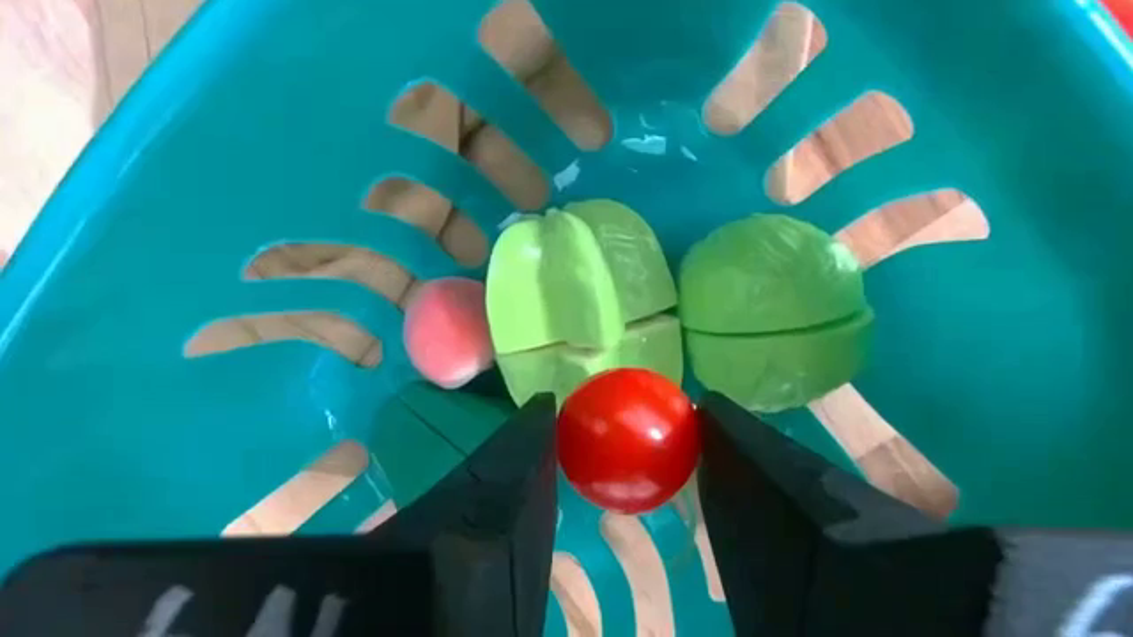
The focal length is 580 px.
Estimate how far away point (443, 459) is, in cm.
16.4
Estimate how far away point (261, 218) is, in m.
0.119
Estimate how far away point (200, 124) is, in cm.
8.5
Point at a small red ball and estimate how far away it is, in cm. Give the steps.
Location: (627, 434)
Edge pixels: (629, 368), (629, 512)
Size in pixels = 512 − 368 = 144 px
True size ≈ 2.4 cm
Distance = focal length × true size ÷ size in pixels = 580 × 2.4 ÷ 144 = 9.7 cm
